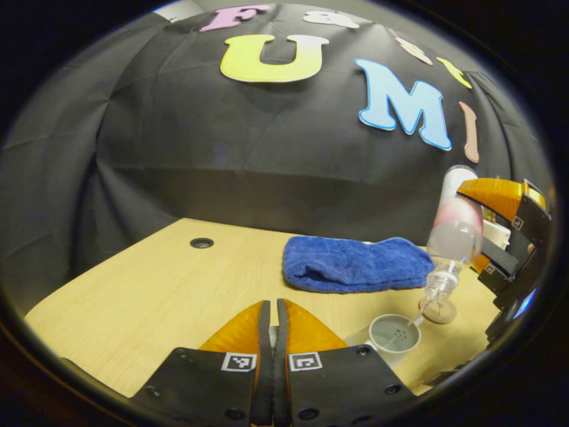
the spot at pixel (209,279) z distance from camera = 28.6cm
the spot at pixel (147,216)/the spot at pixel (225,310) closer to camera = The spot at pixel (225,310)
estimated 3D distance, the spot at pixel (300,175) to the spot at pixel (225,310) = 41.1cm
closer to camera (the spot at pixel (320,191) vs the spot at pixel (168,309)) = The spot at pixel (168,309)
est. distance the spot at pixel (406,117) to the spot at pixel (168,309) = 77.2cm
spatial distance the spot at pixel (147,216) to the spot at pixel (209,279) = 42.1cm
the spot at pixel (300,175) distance from viewpoint = 50.4cm
